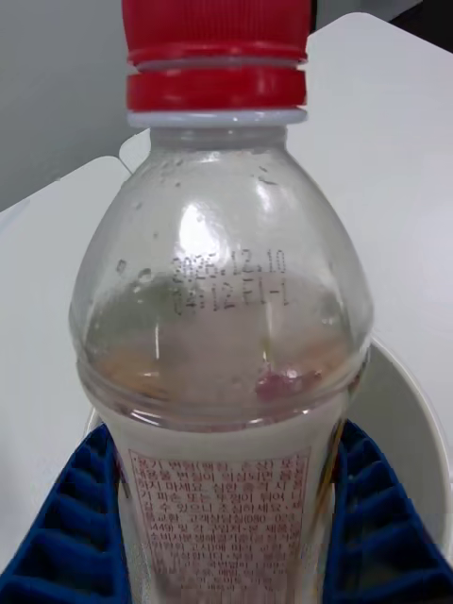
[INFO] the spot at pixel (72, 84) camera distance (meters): 1.041
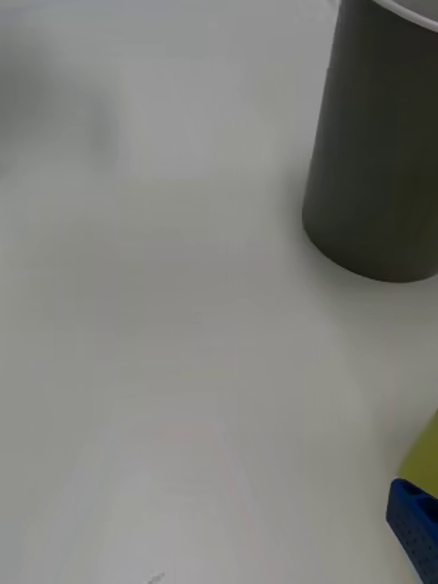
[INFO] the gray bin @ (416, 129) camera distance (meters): 0.405
